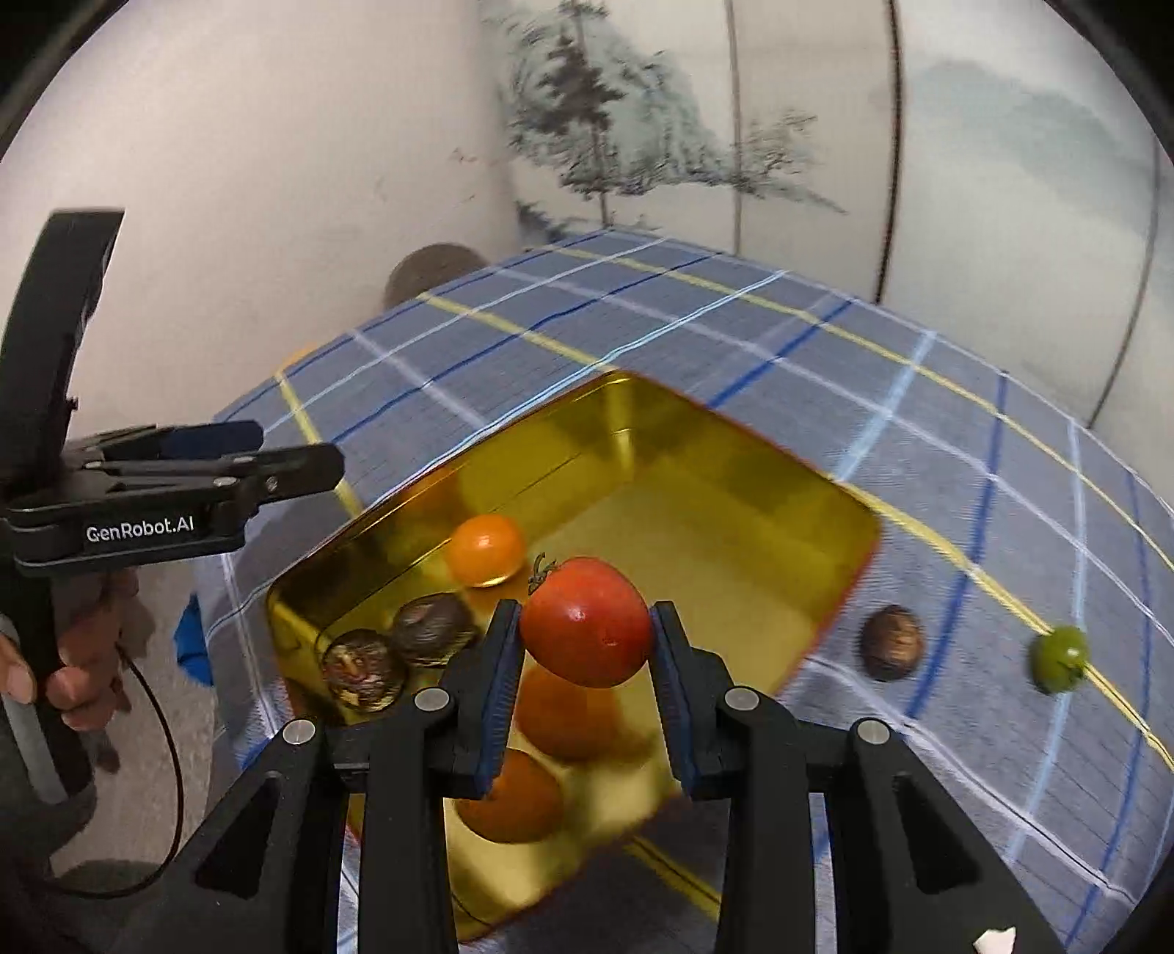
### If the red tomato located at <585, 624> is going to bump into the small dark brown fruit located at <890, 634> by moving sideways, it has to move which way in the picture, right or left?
Right

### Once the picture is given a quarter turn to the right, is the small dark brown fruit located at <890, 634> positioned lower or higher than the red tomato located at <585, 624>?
Lower

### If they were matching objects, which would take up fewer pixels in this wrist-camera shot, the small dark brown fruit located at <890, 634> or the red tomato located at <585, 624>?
The small dark brown fruit

